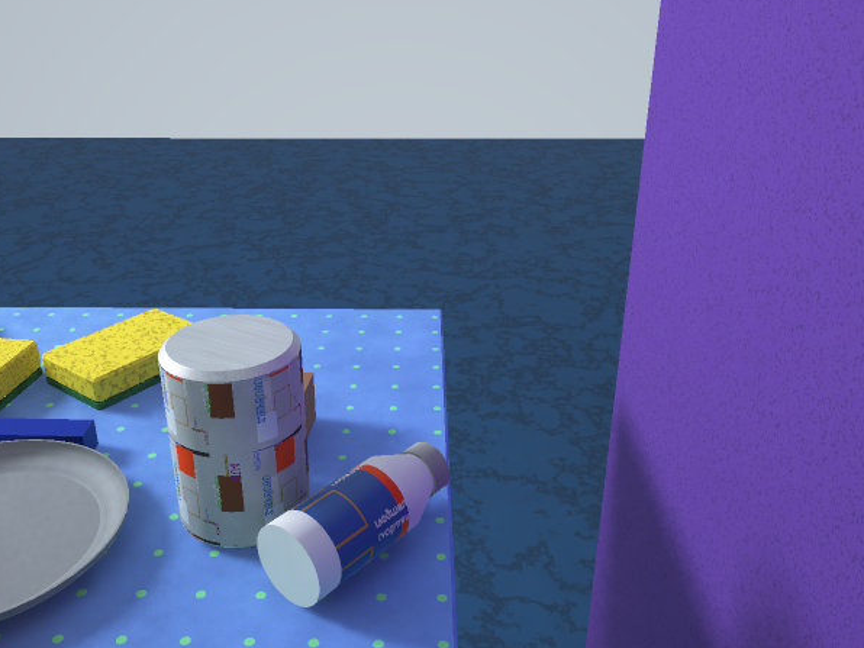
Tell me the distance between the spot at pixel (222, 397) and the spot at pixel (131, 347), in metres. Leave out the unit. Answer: 0.238
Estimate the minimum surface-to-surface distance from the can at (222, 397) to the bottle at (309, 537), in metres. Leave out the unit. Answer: 0.013
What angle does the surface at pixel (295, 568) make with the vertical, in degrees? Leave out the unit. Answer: 0
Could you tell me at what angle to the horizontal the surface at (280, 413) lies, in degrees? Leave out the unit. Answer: 90
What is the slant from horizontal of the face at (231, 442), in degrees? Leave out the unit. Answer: 90
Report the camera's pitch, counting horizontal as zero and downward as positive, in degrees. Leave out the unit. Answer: 25
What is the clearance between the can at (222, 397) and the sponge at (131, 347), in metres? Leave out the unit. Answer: 0.127
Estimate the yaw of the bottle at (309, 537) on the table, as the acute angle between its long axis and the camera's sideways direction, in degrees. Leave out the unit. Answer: 51
